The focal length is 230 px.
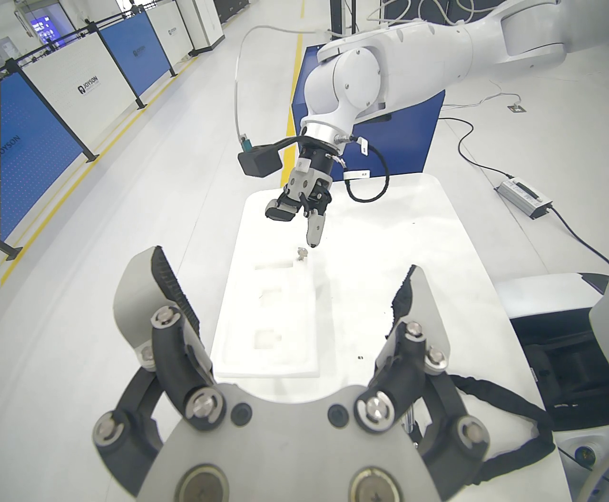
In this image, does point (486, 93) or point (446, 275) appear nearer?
point (446, 275)

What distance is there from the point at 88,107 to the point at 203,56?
3.369 metres

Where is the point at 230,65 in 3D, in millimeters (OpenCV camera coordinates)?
(-1091, -3367, 3886)

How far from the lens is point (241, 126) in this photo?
2403mm

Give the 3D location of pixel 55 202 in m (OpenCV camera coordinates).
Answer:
(-2.523, -0.564, 2.271)

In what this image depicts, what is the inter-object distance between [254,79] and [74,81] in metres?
2.225

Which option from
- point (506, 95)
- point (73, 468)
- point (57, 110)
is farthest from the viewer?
point (57, 110)

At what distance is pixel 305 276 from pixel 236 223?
3.808 feet

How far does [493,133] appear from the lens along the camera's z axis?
1.640 m

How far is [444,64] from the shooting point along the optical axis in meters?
0.313

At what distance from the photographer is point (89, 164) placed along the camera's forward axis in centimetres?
264.5

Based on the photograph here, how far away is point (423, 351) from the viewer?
78 mm

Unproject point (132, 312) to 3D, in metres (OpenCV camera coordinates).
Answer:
(-0.060, 0.021, 0.083)

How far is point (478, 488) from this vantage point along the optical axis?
286 millimetres

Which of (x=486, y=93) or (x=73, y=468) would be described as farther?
(x=486, y=93)

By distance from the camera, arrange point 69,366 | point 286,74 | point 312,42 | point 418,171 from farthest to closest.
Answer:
point 312,42 → point 286,74 → point 69,366 → point 418,171

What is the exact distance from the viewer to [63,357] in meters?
1.199

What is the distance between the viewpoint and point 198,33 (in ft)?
14.724

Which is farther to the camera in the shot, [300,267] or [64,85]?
[64,85]

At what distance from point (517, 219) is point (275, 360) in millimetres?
1546

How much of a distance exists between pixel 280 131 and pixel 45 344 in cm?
242.4

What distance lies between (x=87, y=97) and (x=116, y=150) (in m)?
0.773

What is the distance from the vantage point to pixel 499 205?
1.263 meters
